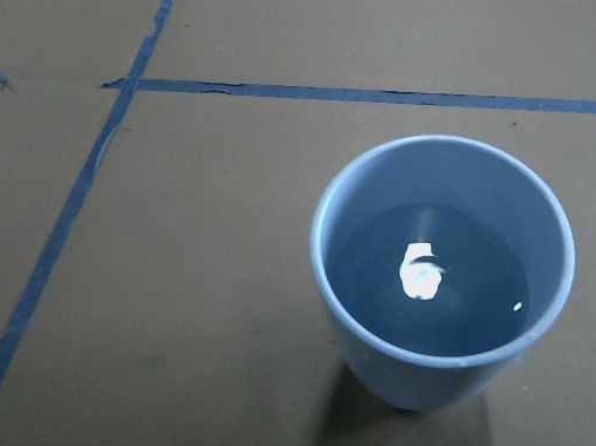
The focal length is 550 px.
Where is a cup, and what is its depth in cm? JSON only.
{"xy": [441, 246], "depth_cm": 22.5}
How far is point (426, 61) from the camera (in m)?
0.36
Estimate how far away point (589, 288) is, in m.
0.27
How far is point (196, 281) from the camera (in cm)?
26.9
